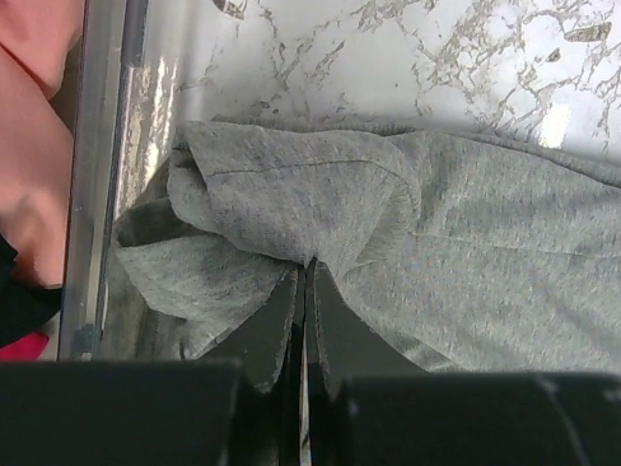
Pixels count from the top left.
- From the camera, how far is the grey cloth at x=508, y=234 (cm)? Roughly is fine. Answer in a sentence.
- From the lens, the grey cloth at x=508, y=234 is about 26 centimetres away.
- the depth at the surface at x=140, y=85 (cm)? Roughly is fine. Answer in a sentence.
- The surface at x=140, y=85 lies at roughly 23 centimetres from the camera.
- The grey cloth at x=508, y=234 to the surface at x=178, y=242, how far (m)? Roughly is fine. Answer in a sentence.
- Going straight from the grey cloth at x=508, y=234 to the surface at x=178, y=242 covers 0.17 metres.
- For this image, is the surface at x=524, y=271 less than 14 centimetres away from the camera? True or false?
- false
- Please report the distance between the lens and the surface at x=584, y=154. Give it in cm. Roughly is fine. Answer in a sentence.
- From the lens, the surface at x=584, y=154 is about 28 centimetres away.
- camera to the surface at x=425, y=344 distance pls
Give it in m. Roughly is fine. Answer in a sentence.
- Measured from the camera, the surface at x=425, y=344 is 0.28 metres away.
